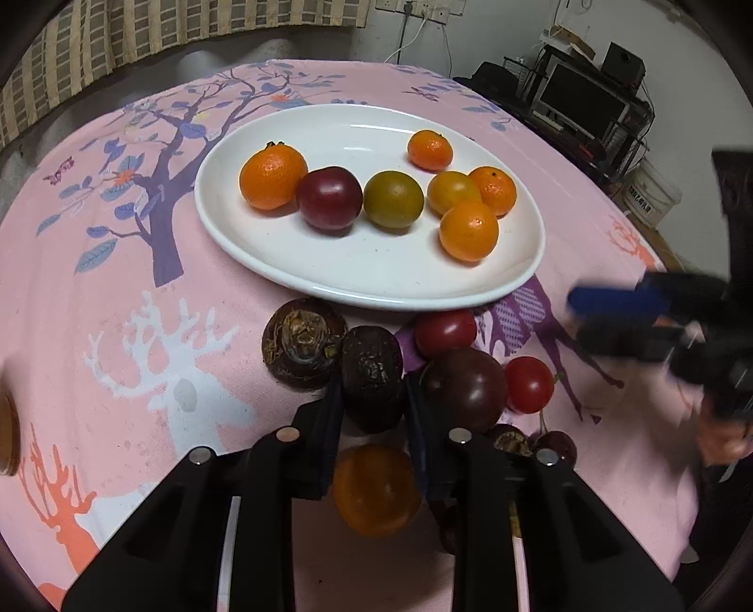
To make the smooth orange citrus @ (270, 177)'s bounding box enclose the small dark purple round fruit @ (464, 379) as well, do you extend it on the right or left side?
right
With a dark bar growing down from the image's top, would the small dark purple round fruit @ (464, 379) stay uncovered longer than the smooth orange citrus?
yes
